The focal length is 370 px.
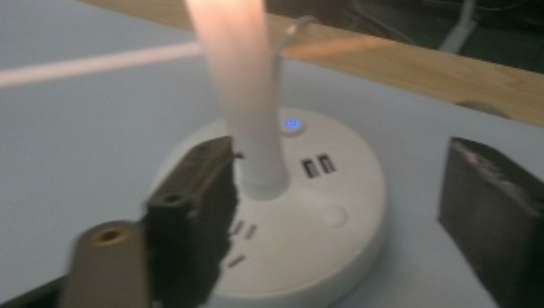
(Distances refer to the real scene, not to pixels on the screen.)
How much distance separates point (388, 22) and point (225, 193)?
1576 mm

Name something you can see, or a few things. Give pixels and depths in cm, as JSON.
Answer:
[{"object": "blue light", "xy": [291, 123], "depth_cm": 20.8}, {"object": "stem", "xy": [240, 68], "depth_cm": 12.4}]

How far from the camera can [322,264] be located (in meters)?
0.150

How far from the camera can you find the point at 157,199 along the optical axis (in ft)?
0.237

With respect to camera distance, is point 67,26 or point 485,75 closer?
point 485,75

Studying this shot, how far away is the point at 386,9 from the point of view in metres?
1.555

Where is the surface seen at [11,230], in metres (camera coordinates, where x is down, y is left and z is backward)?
(0.043, 0.145, -0.218)

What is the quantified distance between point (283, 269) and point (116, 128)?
0.179 m

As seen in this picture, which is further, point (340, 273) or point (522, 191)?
point (340, 273)

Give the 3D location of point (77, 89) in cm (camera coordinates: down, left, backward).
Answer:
(-5.3, 15.8, -31.2)

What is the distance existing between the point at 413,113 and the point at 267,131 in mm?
144

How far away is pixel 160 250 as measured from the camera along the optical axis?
0.238 ft

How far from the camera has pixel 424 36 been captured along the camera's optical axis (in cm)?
139.8

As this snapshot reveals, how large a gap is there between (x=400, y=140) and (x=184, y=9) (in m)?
0.317

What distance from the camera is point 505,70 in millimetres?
311

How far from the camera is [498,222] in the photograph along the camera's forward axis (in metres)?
0.071

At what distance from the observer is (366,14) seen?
1.538 meters

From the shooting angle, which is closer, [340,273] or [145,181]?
[340,273]
